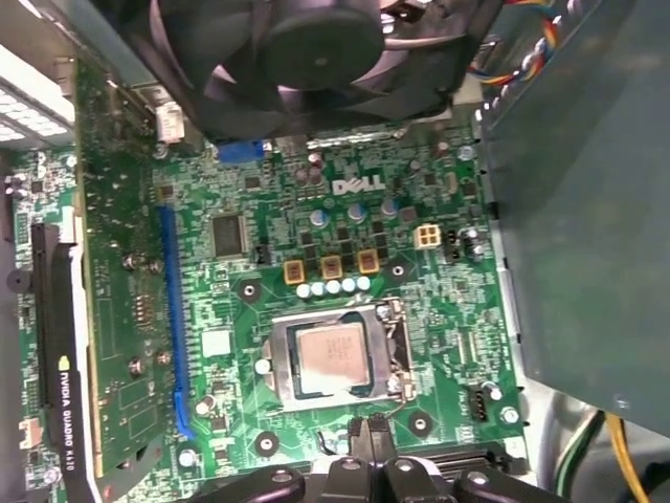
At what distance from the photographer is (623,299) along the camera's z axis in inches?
5.15

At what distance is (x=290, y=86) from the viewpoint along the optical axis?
0.129m

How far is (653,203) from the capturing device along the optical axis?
0.373 ft

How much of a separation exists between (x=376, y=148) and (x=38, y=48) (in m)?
0.146

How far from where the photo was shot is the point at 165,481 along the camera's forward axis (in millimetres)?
198

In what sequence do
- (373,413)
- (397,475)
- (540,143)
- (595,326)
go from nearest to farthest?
(397,475) < (595,326) < (540,143) < (373,413)

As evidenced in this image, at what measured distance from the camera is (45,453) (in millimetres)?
199

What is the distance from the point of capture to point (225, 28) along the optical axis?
0.378ft

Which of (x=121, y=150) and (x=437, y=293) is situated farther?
(x=437, y=293)

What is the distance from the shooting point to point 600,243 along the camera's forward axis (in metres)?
0.139

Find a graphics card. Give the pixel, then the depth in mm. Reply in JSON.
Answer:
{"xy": [62, 356], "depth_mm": 137}

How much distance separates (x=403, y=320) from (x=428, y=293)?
0.019m

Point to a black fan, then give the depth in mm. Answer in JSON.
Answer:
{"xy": [303, 51], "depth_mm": 113}

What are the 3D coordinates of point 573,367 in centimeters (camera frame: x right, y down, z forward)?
(9.6, 4.5, 16.5)

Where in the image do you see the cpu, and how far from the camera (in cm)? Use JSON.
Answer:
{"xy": [332, 356], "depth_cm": 19.9}

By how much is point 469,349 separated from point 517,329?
0.029 m

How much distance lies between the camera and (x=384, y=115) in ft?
0.531

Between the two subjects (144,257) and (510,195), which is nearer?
(144,257)

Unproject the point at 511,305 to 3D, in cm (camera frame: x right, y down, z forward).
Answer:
(9.0, 2.5, 21.1)

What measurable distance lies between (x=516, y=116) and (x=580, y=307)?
0.088 meters
